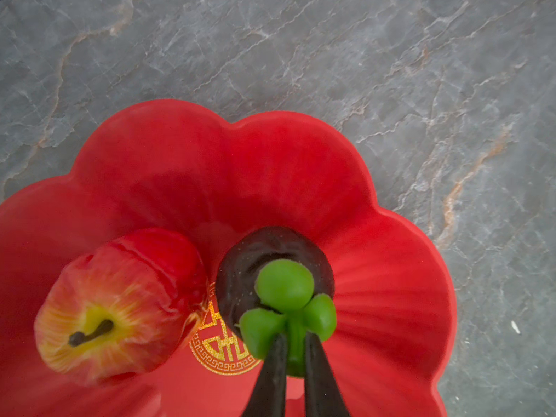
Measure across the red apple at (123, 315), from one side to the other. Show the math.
Real size: about 5.6 cm
Opposite edges: (96, 249), (147, 371)
Size in pixels = sqrt((147 - 96)^2 + (371 - 249)^2) = 132 px
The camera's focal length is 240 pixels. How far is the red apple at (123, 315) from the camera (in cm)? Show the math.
Distance from the camera = focal length * real size / size in pixels = 240 * 5.6 / 132 = 10.2 cm
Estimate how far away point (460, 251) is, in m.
0.174
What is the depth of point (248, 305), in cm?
9.8
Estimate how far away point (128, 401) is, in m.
0.153
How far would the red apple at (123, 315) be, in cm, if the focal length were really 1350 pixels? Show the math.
Distance from the camera = focal length * real size / size in pixels = 1350 * 5.6 / 132 = 57.3 cm
